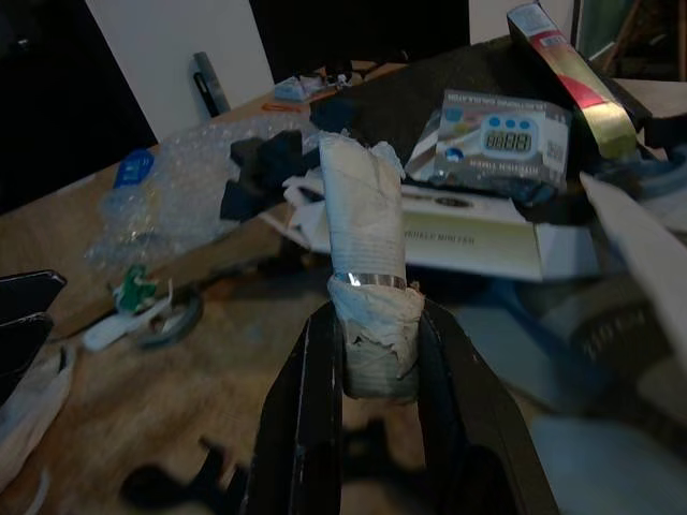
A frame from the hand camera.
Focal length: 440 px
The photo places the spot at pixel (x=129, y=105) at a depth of 912 mm.
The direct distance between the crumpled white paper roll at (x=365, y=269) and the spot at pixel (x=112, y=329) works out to 276 mm.
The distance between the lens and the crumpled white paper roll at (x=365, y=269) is 96 mm.
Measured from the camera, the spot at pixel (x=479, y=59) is 364 mm away.
